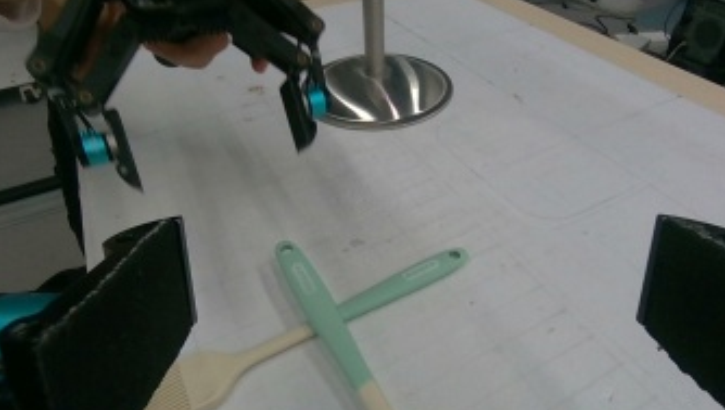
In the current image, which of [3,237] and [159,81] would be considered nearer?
[159,81]

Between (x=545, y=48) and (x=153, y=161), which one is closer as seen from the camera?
(x=153, y=161)

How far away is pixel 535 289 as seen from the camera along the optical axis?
27.4 centimetres

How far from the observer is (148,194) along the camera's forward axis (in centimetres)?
35.8

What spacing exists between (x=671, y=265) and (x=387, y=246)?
0.227m

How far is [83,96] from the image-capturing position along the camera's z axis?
0.225 meters

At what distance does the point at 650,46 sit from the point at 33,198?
204.6 cm

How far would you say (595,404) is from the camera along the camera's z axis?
22.2 centimetres

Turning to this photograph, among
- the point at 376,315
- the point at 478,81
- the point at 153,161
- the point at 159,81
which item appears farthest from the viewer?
the point at 159,81

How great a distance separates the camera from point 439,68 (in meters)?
0.490

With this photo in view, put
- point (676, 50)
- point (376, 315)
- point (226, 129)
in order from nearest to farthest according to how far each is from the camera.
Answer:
1. point (376, 315)
2. point (226, 129)
3. point (676, 50)

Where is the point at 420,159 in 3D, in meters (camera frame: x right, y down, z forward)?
(0.045, -0.036, 0.374)

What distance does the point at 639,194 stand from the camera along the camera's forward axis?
0.331 meters

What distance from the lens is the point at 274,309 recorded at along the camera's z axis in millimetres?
273

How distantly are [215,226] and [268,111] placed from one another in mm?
153

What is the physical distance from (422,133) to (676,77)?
0.281m

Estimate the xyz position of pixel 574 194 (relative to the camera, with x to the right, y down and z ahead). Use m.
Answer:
(0.150, -0.008, 0.334)

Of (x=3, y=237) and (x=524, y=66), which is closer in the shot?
(x=524, y=66)

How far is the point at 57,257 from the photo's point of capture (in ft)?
3.804

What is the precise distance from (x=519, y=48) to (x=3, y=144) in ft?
5.653

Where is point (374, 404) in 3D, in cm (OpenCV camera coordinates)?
(0.6, 9.6, 22.5)

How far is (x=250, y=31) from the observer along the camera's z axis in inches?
9.72

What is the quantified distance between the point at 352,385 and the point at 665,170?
0.283 metres
